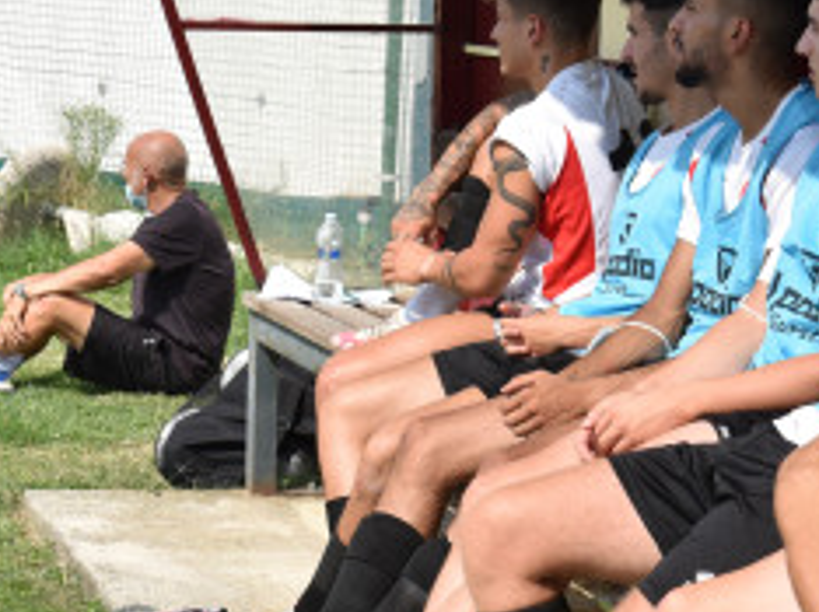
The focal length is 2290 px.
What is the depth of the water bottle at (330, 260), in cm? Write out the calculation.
Edge pixels: (327, 210), (330, 300)
True span: about 29.8 cm
Span in the image = sqrt((330 - 327)^2 + (300 - 210)^2) = 90 px
Depth = focal length * true span / span in the image = 2290 * 29.8 / 90 = 758.2 cm
